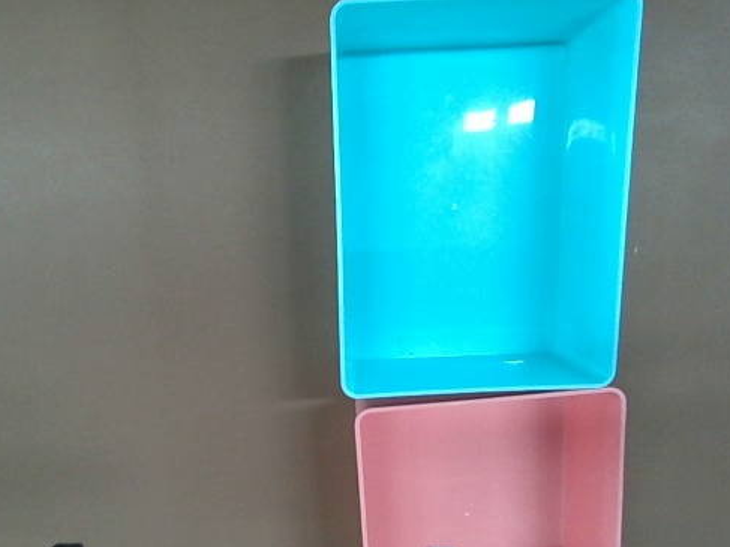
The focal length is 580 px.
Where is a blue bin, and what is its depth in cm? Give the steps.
Pixel: (483, 107)
Edges: (337, 196), (626, 188)
Size in pixels = √((626 - 337)² + (196 - 188)²) = 289 px
True size ≈ 25.2 cm
Distance from the camera = focal length × true size / size in pixels = 580 × 25.2 / 289 = 50.6 cm
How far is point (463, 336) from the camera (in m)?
0.599
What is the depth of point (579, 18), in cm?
48.5
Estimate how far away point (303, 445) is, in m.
0.623
